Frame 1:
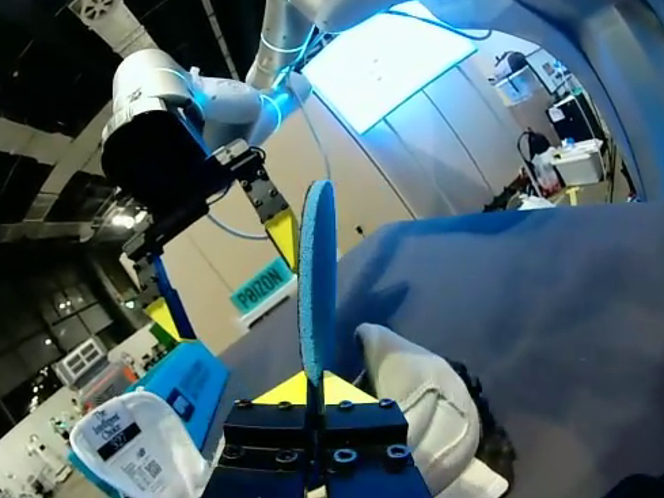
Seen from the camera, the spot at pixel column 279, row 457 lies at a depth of 2.3 in.
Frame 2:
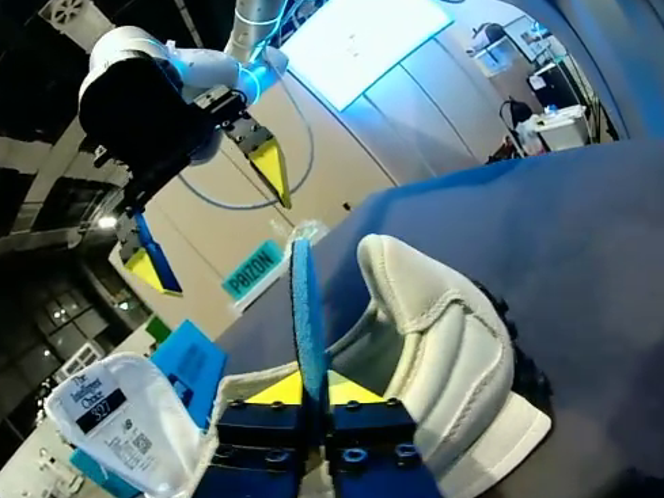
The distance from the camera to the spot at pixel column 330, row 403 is 3.3 in.
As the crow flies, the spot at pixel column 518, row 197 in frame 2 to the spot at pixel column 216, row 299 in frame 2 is 96.9 in.
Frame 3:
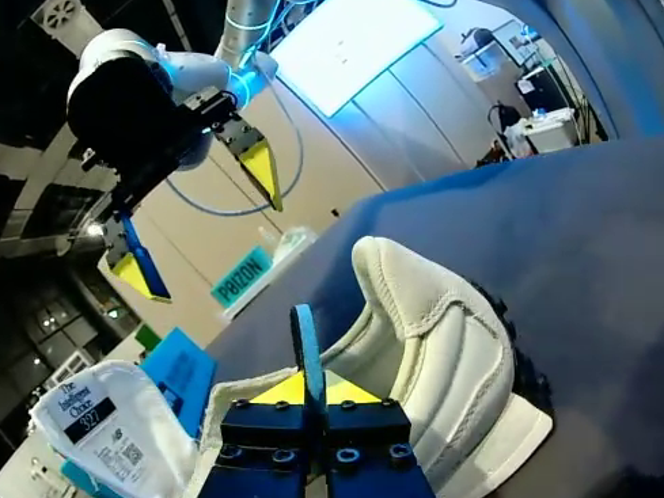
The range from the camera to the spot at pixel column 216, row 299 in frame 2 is 92.6 in.
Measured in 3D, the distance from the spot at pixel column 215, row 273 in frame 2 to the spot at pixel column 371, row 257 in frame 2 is 96.4 in.
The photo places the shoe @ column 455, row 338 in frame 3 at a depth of 3.6 in.
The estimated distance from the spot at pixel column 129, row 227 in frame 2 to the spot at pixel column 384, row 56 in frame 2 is 73.9 in.
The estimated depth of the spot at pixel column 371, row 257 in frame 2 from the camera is 4.5 in.
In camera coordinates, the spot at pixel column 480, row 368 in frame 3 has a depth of 3.6 in.
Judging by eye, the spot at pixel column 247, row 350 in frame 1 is 29.3 in from the camera.
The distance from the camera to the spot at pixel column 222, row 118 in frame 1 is 12.5 in.
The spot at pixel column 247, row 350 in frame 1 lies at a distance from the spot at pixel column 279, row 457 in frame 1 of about 29.8 in.
